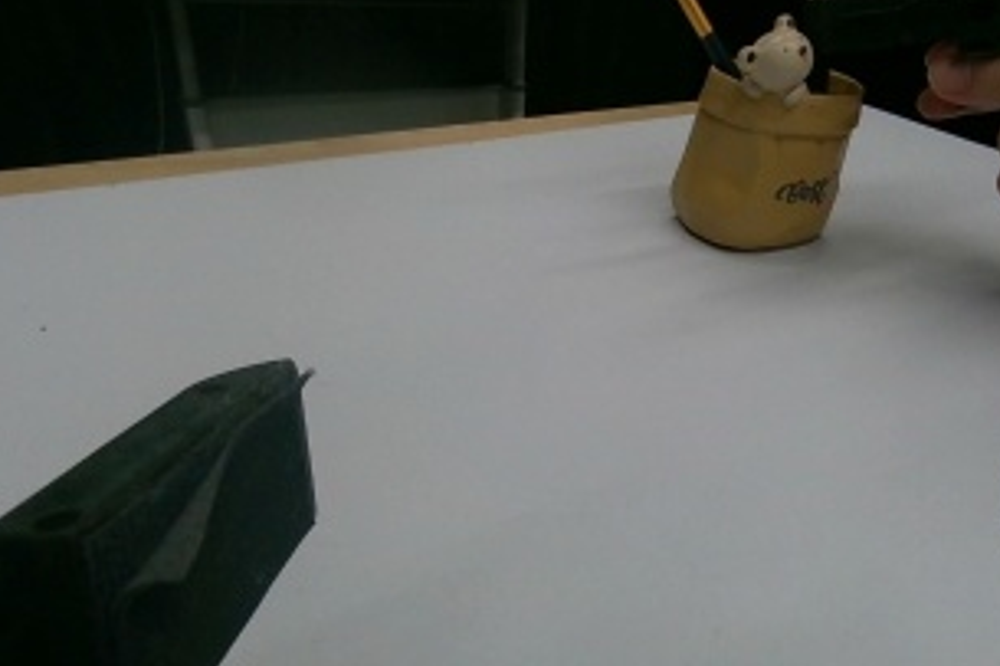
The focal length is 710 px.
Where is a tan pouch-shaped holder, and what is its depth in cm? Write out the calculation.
Pixel: (759, 175)
Opposite edges: (690, 134), (838, 177)
Size in pixels = √((838 - 690)² + (177 - 134)²) = 154 px
True size ≈ 7.5 cm
Depth = focal length × true size / size in pixels = 710 × 7.5 / 154 = 34.6 cm
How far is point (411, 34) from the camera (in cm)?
163.5
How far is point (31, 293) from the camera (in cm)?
26.4
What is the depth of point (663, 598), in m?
0.179
